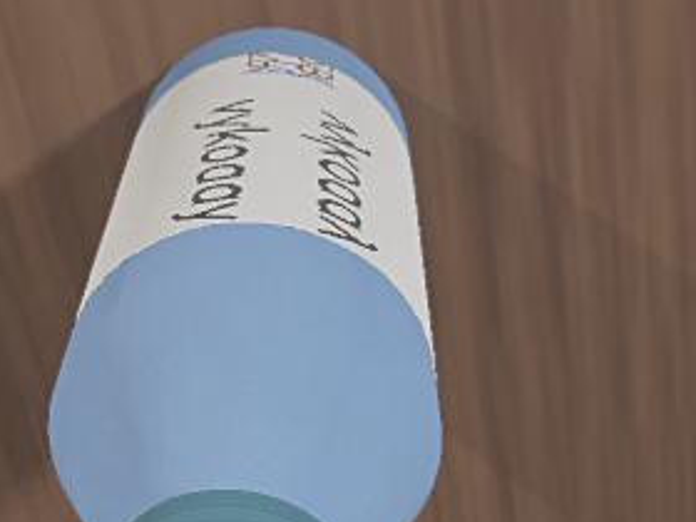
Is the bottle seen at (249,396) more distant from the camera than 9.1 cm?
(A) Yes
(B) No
A
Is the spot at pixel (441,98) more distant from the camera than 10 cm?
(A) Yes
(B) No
A
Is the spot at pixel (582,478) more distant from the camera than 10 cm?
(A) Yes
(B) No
A
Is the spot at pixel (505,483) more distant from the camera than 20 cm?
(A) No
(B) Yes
B
